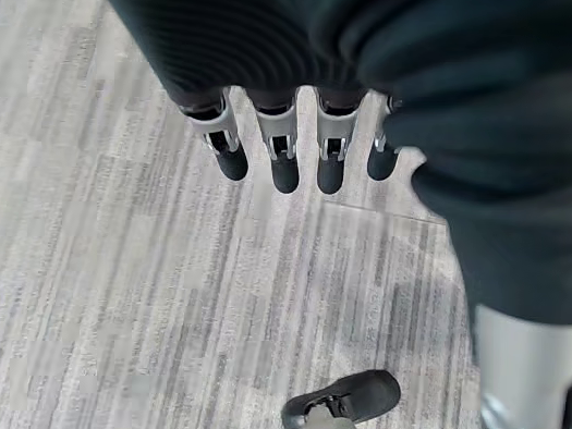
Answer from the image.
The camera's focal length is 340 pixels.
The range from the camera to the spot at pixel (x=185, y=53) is 8.4 cm.
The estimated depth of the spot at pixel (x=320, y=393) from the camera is 48.3 cm.
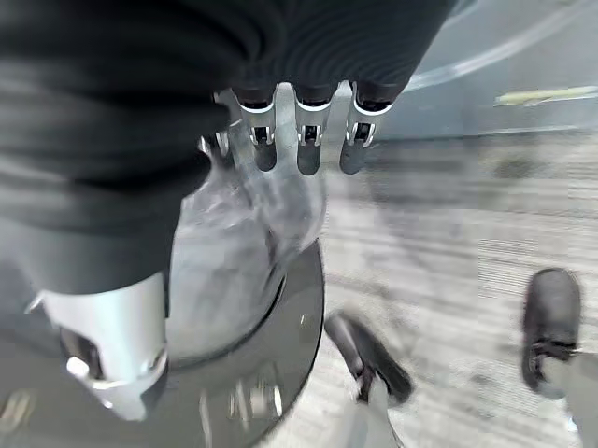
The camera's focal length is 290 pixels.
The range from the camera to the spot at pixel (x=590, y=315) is 41.2 cm.
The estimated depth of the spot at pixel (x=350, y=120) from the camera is 15.1 cm.
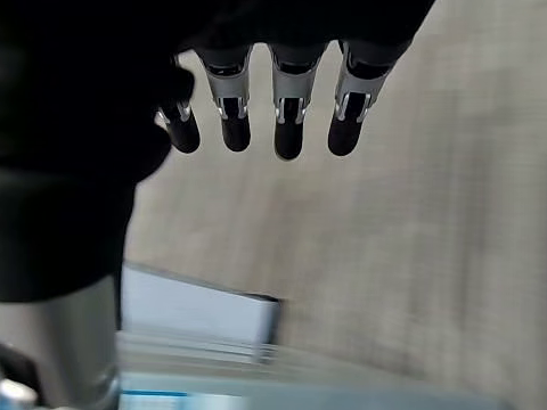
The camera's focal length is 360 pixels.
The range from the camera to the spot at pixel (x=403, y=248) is 70.2 cm.
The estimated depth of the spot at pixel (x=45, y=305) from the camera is 6.1 cm.
